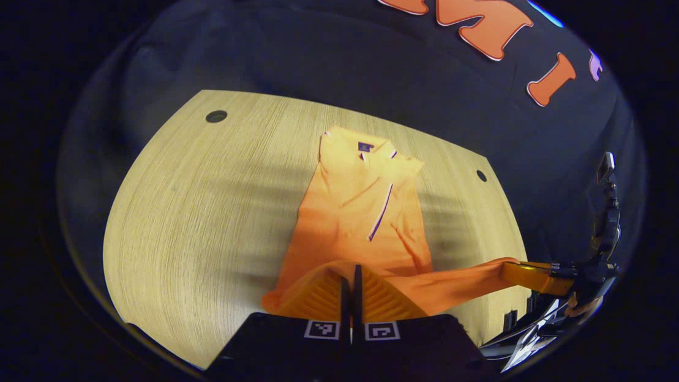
> I'd like to know which is nearer the camera: point (x=430, y=263) or point (x=432, y=130).
point (x=430, y=263)
> I'd like to know which is nearer the camera: point (x=476, y=128) or point (x=201, y=198).
point (x=201, y=198)
> I'd like to know which is nearer the camera: point (x=339, y=168) or point (x=450, y=106).
point (x=339, y=168)
